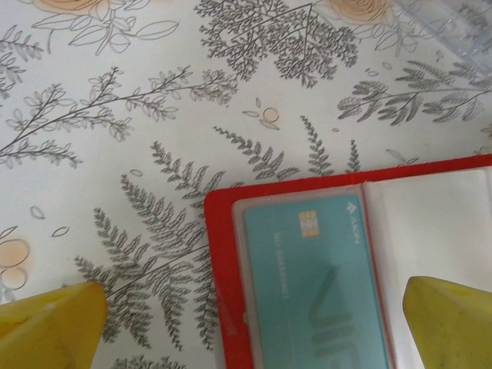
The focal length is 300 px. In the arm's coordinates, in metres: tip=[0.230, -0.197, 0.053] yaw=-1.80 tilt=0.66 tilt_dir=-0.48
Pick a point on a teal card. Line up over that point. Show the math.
Teal card: pixel (315, 284)
Where the gripper would land: (240, 282)
Error right in the picture ≈ 0.031 m
Error up in the picture ≈ -0.002 m
Picture right, in the arm's axes = (cos(yaw), sin(yaw)) = (cos(-1.80), sin(-1.80)) = (-0.227, -0.974)
Picture up, in the arm's axes = (-sin(yaw), cos(yaw)) = (0.974, -0.227)
Move = error right · picture right + error up · picture up = 0.031 · (-0.227, -0.974) + (-0.002) · (0.974, -0.227) = (-0.009, -0.030) m
Goal = tip + move = (0.230, -0.197) + (-0.009, -0.030) = (0.221, -0.227) m
Length of the move = √((-0.009)² + (-0.030)²) = 0.031 m
Lined up before moving (within 0.02 m)? 0.031 ≥ 0.02, so no
